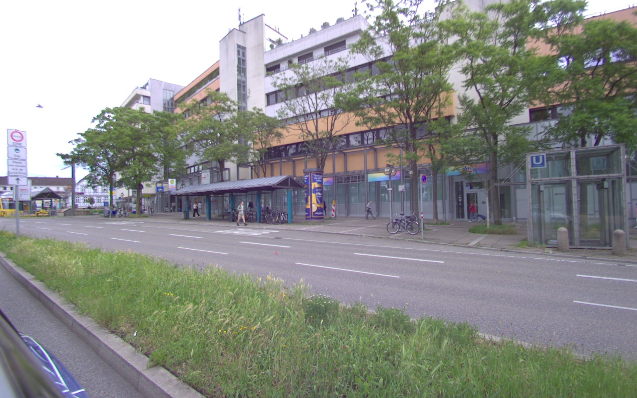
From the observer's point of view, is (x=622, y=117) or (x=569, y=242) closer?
(x=569, y=242)

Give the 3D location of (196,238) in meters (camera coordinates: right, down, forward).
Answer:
(-5.97, 2.02, 16.85)

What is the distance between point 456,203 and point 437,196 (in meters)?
4.84

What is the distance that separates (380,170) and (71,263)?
26.2 m

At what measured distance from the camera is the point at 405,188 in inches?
1074

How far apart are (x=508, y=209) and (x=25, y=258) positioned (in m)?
30.4

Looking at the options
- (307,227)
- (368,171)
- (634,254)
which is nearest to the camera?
(634,254)

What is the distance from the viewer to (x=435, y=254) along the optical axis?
37.5 ft

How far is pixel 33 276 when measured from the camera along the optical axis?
6.29m

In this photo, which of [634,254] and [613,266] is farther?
[634,254]

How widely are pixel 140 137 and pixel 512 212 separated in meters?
39.2

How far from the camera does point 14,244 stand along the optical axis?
32.1ft

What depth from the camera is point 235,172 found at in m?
44.0

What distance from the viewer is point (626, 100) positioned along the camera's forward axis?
12.5 metres

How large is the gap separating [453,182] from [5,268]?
27.8 m

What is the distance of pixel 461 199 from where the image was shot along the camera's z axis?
2752 cm

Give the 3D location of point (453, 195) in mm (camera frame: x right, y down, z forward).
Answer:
(11751, -182, 27796)

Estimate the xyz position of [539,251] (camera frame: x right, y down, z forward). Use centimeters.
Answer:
(782, 180, 1144)

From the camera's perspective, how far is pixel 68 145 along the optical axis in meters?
38.1

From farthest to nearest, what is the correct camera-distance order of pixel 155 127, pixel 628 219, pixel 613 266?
pixel 155 127 → pixel 628 219 → pixel 613 266

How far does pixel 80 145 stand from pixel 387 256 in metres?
42.7

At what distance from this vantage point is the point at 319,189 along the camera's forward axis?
25276 millimetres

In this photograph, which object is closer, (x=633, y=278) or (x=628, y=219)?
(x=633, y=278)
